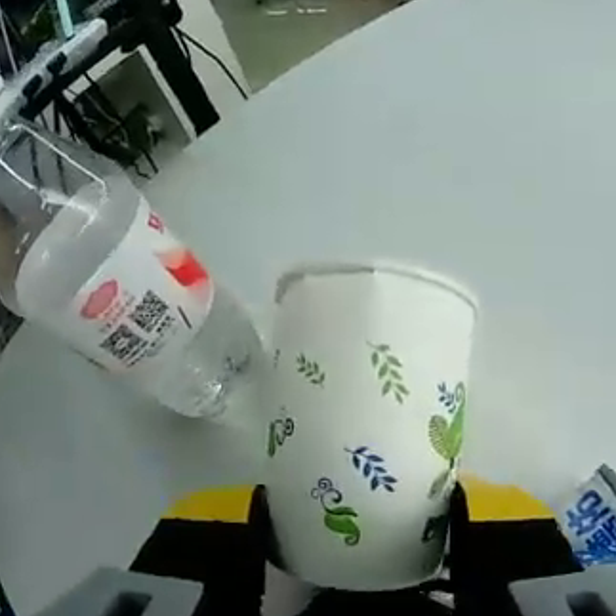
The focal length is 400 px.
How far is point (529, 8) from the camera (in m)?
0.366
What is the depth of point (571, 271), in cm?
18.0
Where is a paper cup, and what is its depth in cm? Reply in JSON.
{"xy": [372, 340], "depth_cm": 8.9}
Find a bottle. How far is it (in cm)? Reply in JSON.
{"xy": [84, 260], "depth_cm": 9.1}
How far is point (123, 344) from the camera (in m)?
0.111
